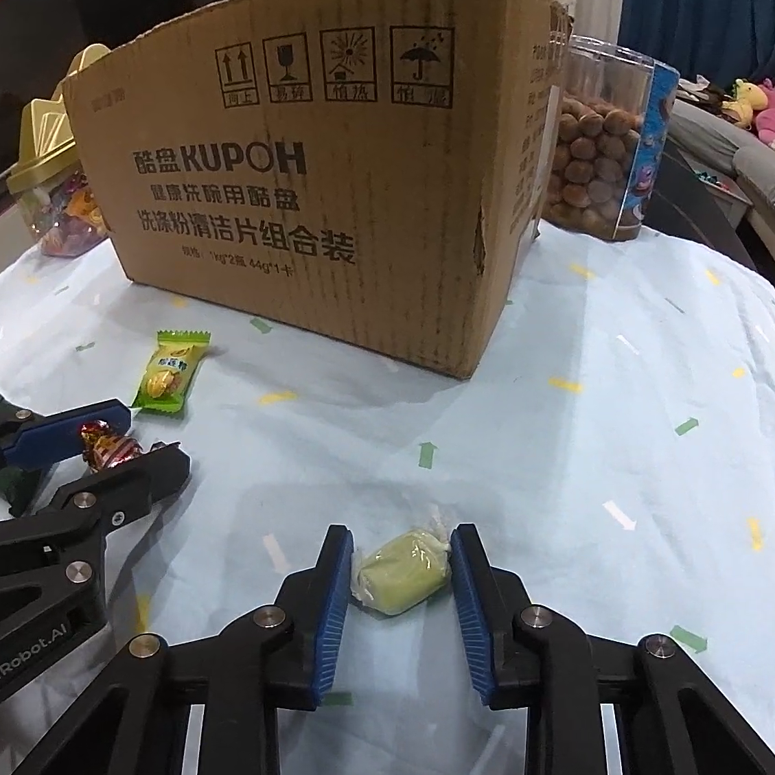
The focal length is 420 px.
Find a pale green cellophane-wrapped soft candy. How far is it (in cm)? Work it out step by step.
Pixel: (405, 572)
Edge pixels: (387, 541), (420, 603)
Size in the image = sqrt((420 - 387)**2 + (603 - 541)**2) = 70 px
Actual size ~ 2.0 cm
Depth = focal length * actual size / size in the image = 420 * 2.0 / 70 = 12.0 cm
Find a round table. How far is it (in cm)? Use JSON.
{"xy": [635, 390], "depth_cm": 16.8}
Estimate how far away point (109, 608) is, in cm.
11.3
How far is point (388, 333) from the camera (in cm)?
16.6
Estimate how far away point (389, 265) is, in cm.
13.8
